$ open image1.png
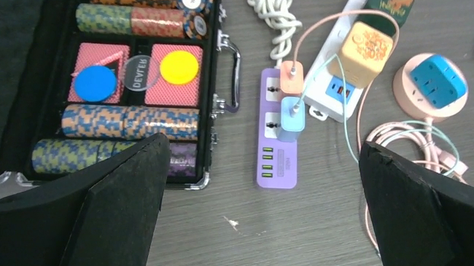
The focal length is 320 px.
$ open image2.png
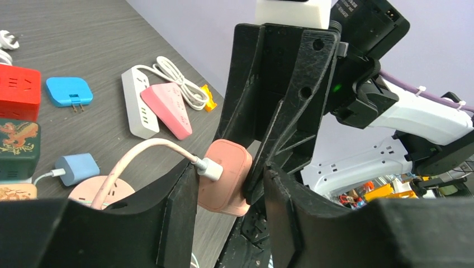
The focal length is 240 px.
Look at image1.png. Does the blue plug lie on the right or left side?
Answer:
right
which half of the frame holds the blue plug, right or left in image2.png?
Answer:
left
